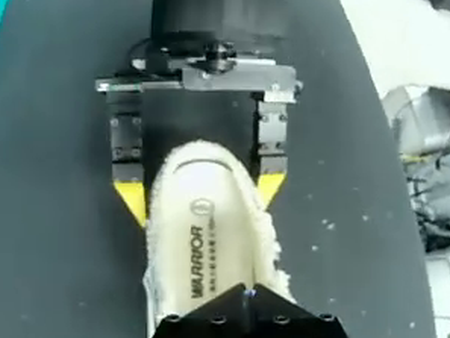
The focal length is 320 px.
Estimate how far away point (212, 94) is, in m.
0.278
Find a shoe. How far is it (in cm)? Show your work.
Position in the image: (211, 234)
Edges: (147, 246), (269, 214)
Apparent size = √((269 − 147)² + (246 − 214)²) = 126 px
Physical size ≈ 8.1 cm
Depth = focal length × physical size / apparent size = 320 × 8.1 / 126 = 20.6 cm
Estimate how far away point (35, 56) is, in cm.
24.0
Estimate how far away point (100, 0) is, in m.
0.273
